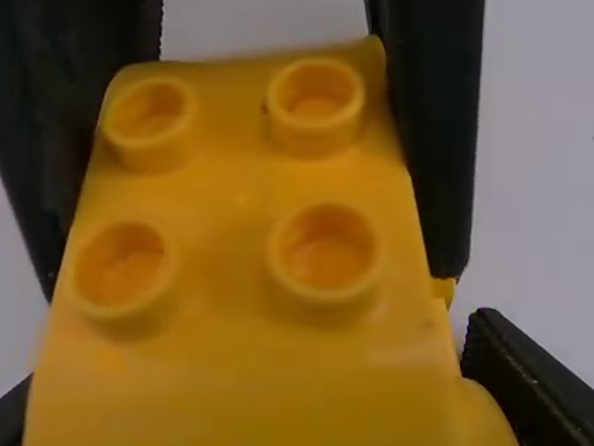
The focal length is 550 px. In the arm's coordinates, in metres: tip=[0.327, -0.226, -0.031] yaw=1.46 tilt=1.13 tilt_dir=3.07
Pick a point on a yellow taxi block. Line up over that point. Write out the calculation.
Yellow taxi block: at (249, 329)
Where the gripper would land: (294, 347)
Offset right in the image ≈ 0.001 m
Offset up in the image ≈ -0.015 m (measured parallel to the ground, though from here the point appears above the landing spot)
Image right, in the arm's axes = (cos(yaw), sin(yaw)) = (cos(1.46), sin(1.46)) = (0.111, 0.994)
Image up, in the arm's axes = (-sin(yaw), cos(yaw)) = (-0.994, 0.111)
Move = offset right × image right + offset up × image up = 0.001 × (0.111, 0.994) + (-0.015) × (-0.994, 0.111) = (0.015, -0.001) m
New position = tip + move = (0.327, -0.226) + (0.015, -0.001) = (0.342, -0.227) m
Distance to move = √(0.015² + (-0.001)²) = 0.015 m
Lined up before the move (within 0.02 m)? 0.015 < 0.02, so yes
